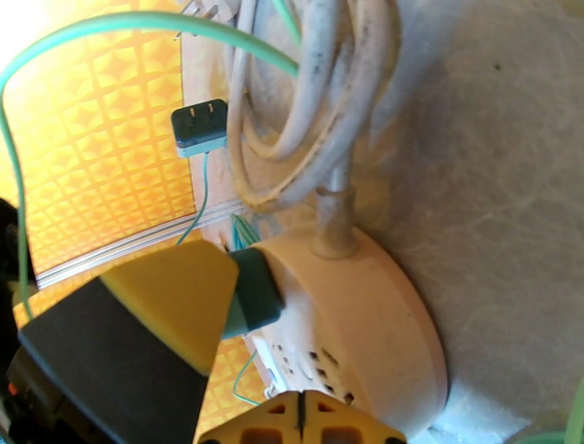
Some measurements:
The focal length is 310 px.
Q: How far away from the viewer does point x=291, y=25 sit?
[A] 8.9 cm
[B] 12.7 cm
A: A
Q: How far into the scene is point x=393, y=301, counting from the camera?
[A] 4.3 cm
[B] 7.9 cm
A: B
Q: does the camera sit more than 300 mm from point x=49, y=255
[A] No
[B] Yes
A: B
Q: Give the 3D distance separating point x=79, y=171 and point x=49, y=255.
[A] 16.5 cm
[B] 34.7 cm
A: B
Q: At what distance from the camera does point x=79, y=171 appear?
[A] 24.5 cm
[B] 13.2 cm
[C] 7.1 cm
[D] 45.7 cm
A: D
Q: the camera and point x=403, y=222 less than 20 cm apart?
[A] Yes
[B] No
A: A
